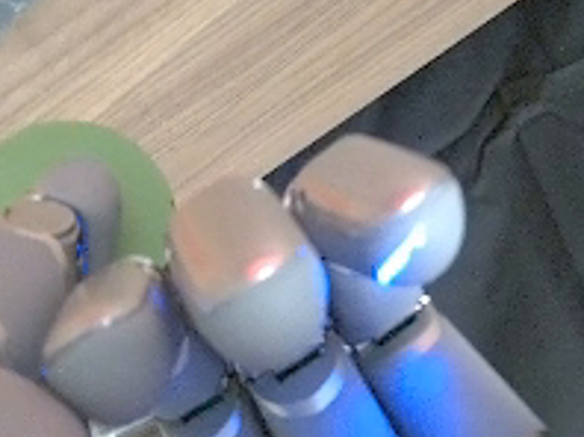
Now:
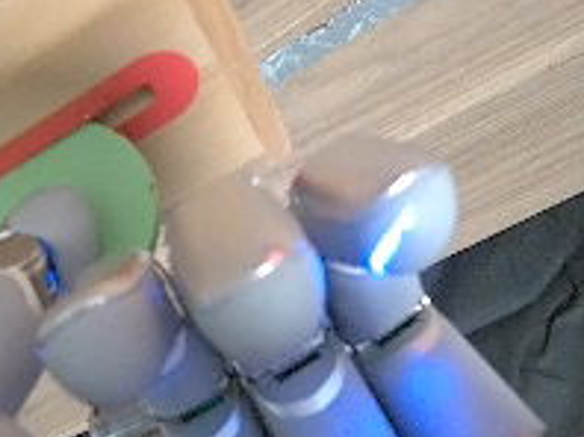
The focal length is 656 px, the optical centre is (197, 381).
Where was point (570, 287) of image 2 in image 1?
[500, 112]
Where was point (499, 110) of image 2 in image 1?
out of view
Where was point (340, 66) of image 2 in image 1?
out of view
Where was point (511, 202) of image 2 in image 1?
[425, 27]
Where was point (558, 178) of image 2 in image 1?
out of view
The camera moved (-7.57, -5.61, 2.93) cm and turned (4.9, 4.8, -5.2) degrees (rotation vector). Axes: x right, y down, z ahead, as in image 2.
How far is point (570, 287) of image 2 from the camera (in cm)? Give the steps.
In image 1: (500, 112)
Lens distortion: small, but non-square pixels can throw off triangulation
Depth ≈ 46.7 cm
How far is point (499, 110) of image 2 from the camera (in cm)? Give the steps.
In image 1: out of view, so can't triangulate
Depth ≈ 34.4 cm
